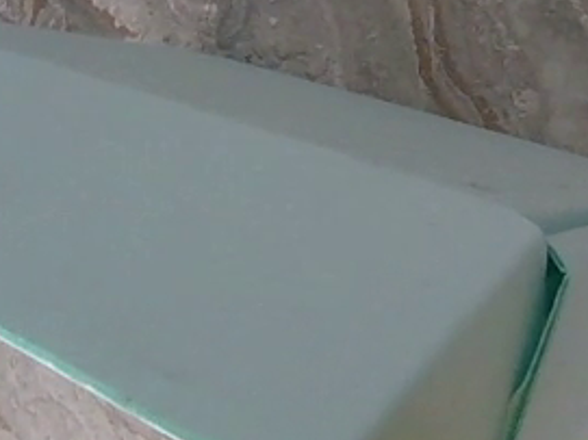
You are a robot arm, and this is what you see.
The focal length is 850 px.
camera range to point <491, 252> (cm) ... 8.4
point <302, 274> camera range (cm) ... 8.6
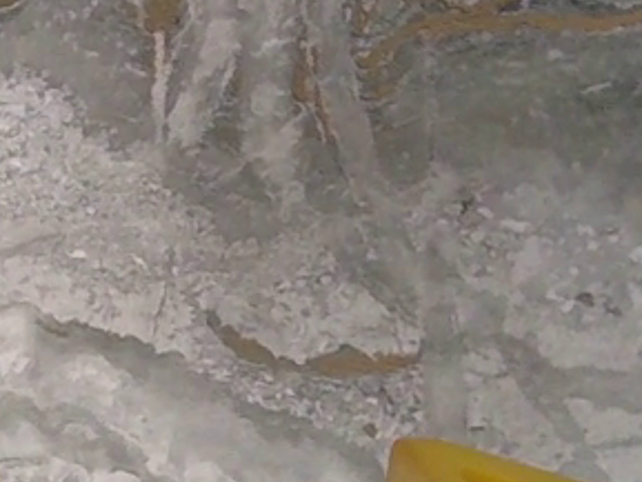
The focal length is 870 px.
camera range to point <558, 445> (cm) ... 14.0
point <212, 109> camera range (cm) ... 16.4
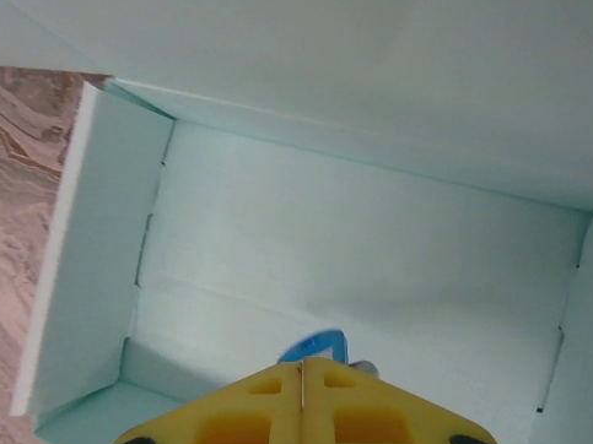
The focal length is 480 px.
camera range to point <441, 137> (cm) ... 11.0
point <322, 374> camera range (cm) ... 8.5
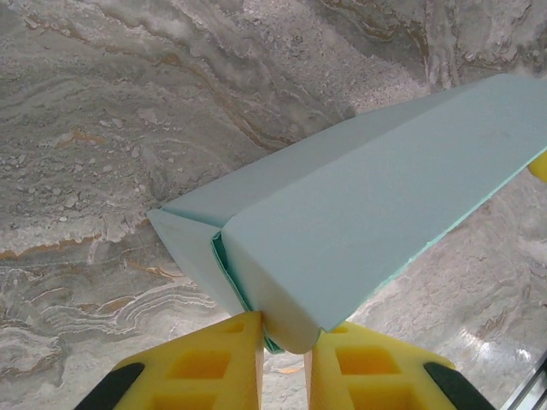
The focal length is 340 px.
camera range to point <169, 120> (cm) ... 18.2
point <50, 110> camera range (cm) ... 15.7
